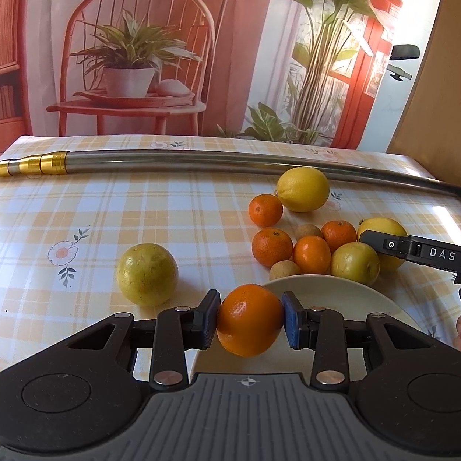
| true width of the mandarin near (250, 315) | 31mm |
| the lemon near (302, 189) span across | 60mm |
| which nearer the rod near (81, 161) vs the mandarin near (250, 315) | the mandarin |
